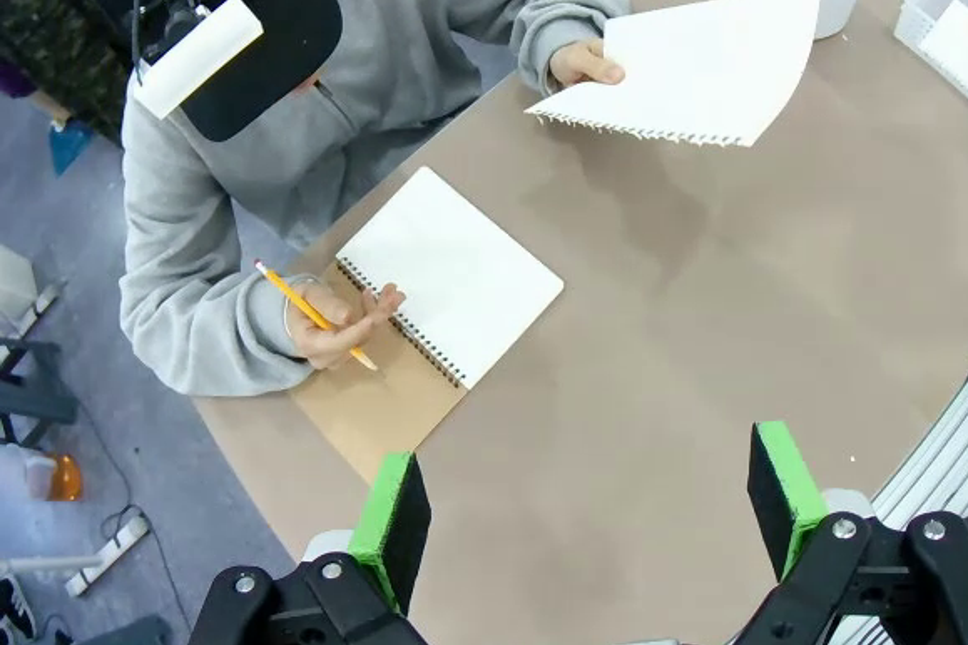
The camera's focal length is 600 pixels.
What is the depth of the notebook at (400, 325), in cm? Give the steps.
Real size ~ 28.1 cm
Edges: (312, 419), (495, 225)
Size in pixels = sqrt((495 - 312)**2 + (419 - 225)**2) = 267 px
Distance = focal length * real size / size in pixels = 600 * 28.1 / 267 = 63.1 cm
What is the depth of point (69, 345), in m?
1.64
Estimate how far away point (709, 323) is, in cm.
56.5
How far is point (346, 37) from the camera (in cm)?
60.6
